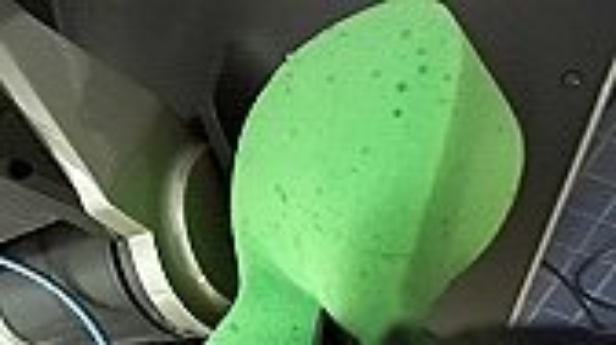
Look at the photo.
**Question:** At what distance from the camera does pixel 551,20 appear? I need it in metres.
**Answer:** 0.161 m

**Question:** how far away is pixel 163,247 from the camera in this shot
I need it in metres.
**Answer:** 0.156 m

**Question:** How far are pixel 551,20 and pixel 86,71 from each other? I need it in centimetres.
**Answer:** 23.1 cm

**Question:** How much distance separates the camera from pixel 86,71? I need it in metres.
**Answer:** 0.150 m

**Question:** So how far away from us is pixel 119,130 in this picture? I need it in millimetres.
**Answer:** 154 mm

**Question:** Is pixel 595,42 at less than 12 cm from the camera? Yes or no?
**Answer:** No

